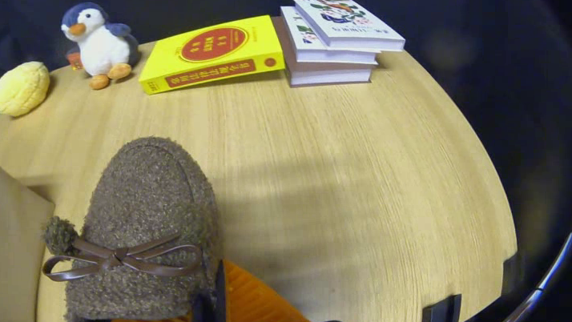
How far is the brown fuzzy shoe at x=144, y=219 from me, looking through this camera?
Somewhere near 11.3cm.
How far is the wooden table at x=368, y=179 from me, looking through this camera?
Somewhere near 33.9cm.
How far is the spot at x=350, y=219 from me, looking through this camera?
Somewhere near 30.8cm.
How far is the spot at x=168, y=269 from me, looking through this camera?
Somewhere near 9.5cm.
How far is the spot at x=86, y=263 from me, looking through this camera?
Somewhere near 8.7cm.
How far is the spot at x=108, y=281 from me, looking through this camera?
Somewhere near 8.1cm.
